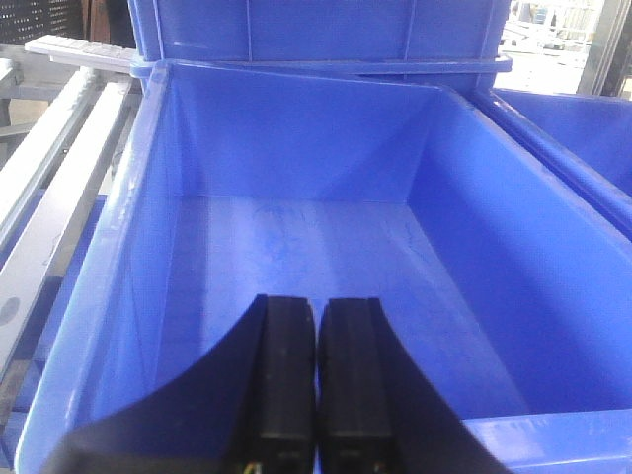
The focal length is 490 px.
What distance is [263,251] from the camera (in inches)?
21.56

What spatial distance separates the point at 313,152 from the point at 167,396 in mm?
552

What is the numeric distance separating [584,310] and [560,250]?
4.9 centimetres

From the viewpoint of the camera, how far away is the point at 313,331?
4.05 inches

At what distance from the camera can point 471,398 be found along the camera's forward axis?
417mm

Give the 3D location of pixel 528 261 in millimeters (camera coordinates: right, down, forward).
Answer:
(193, 39, 419)

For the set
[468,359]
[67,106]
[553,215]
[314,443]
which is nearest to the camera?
[314,443]

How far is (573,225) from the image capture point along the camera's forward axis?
36.9 cm

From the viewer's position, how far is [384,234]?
0.61 meters

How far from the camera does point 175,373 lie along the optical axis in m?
0.40

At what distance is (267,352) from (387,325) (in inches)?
1.08

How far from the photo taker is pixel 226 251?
21.24 inches

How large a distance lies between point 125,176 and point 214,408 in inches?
11.25

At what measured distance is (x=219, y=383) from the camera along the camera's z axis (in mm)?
79

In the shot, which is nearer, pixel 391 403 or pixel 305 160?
pixel 391 403

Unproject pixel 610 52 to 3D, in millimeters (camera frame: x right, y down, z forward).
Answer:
(593, -313, 941)

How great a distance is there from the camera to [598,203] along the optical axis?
0.40 metres

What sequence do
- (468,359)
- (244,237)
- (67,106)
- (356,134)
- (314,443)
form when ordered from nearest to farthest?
(314,443) → (468,359) → (244,237) → (356,134) → (67,106)

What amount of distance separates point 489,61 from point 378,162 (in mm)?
184

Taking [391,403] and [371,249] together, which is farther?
[371,249]

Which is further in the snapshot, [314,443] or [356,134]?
[356,134]

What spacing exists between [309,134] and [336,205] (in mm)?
105

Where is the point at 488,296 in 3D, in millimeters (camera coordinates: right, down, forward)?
(182, 80, 479)
